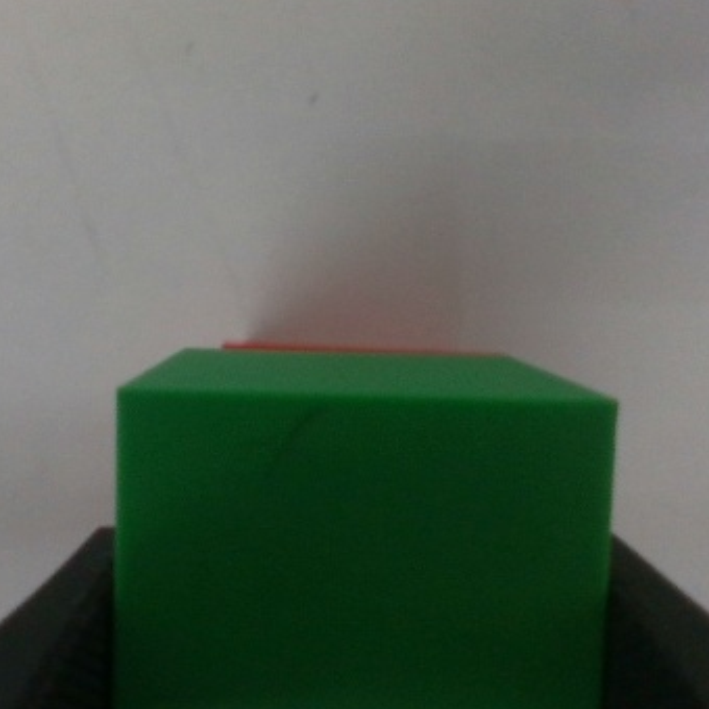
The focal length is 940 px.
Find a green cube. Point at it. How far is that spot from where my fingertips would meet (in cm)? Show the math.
Where the fingertips would meet: at (344, 610), depth ≈ 11.9 cm
Green cube: at (363, 495), depth ≈ 10.1 cm
Forward = object depth - fingertip depth = 10.1 - 11.9 = -1.8 cm
Right of the fingertips ≈ 0.1 cm
Down from the fingertips ≈ -1.7 cm
Straight-line distance = √(forward² + right² + down²) = √((-1.8)² + 0.1² + (-1.7)²) = 2.5 cm
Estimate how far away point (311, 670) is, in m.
0.102
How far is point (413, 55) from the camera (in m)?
0.207
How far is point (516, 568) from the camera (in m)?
0.102
